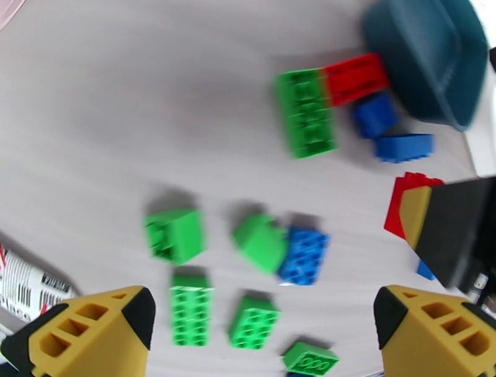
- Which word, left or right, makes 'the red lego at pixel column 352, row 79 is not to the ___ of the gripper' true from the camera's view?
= left
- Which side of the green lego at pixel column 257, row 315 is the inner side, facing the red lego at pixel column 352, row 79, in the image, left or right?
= right
